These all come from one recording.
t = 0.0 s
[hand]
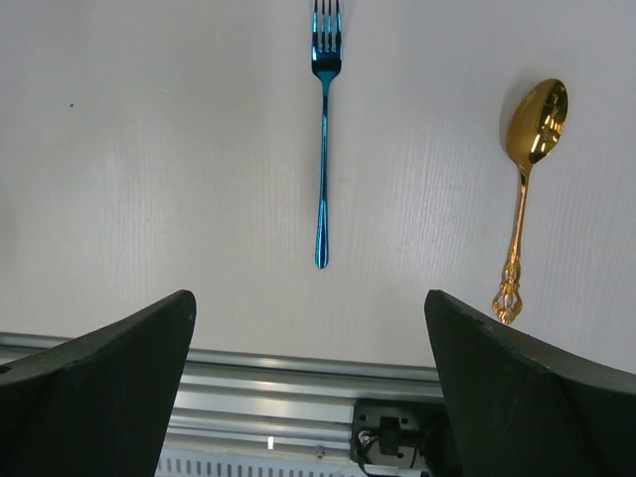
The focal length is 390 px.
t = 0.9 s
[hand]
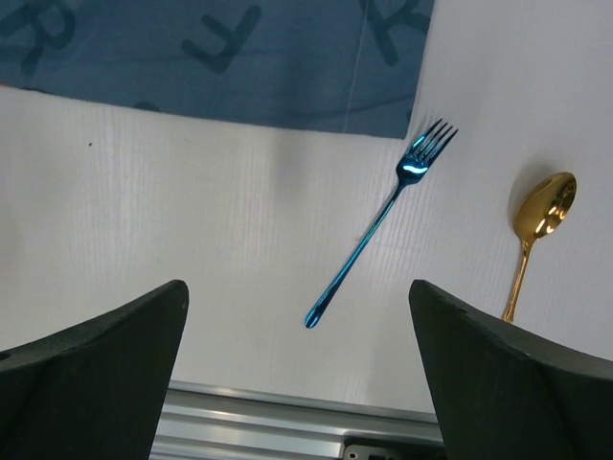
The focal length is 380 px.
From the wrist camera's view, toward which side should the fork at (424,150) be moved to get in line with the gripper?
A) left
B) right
A) left
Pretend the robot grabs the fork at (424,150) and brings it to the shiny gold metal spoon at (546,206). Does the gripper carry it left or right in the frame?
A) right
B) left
A) right
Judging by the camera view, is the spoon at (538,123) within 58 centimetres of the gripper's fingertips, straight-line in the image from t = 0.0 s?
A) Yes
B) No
A) Yes
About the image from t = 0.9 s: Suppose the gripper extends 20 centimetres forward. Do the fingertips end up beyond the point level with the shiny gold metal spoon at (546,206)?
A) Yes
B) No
A) Yes
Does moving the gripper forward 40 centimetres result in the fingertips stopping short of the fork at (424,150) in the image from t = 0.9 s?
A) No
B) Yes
A) No
